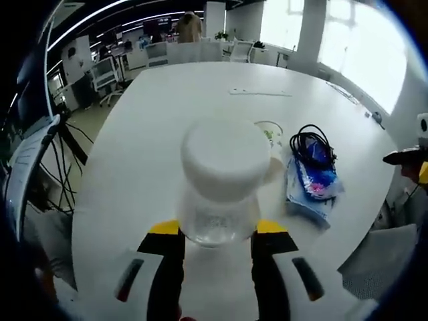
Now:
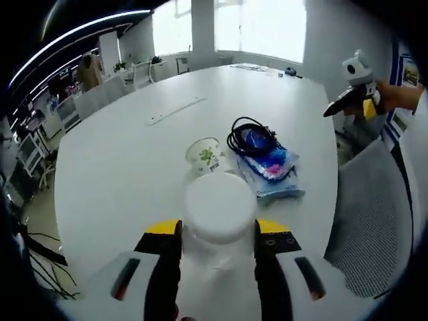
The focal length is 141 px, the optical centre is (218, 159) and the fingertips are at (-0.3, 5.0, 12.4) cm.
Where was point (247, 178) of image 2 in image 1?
[289, 181]
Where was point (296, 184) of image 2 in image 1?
[327, 215]
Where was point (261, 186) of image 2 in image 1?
[296, 194]
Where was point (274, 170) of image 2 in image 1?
[316, 187]
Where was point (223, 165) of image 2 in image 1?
[275, 152]
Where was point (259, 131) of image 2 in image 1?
[323, 147]
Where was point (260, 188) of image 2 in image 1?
[294, 195]
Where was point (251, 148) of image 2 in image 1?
[308, 156]
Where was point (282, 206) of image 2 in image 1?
[303, 225]
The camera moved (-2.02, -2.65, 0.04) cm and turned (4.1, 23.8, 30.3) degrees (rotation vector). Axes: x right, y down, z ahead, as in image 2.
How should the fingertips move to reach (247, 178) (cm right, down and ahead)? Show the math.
Match in image 1: (289, 181)
Lens distortion: too large to triangulate
Estimated depth ≈ 26.2 cm
Right of the camera ≈ 5.6 cm
Down from the camera ≈ 3.7 cm
From the fingertips = (right, down, depth) - fingertips = (5.6, 3.7, 26.2) - (-0.3, 5.0, 12.4) = (5.9, -1.3, 13.8) cm
If I closed now, would that point be between the fingertips? no
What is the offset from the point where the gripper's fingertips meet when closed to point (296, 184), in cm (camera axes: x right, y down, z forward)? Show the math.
Match in image 1: (327, 215)
Lens distortion: too large to triangulate
Estimated depth ≈ 25.1 cm
Right of the camera ≈ 15.8 cm
Down from the camera ≈ 5.2 cm
From the fingertips = (right, down, depth) - fingertips = (15.8, 5.2, 25.1) - (-0.3, 5.0, 12.4) = (16.1, 0.2, 12.7) cm
If I closed now, would that point be between the fingertips? no
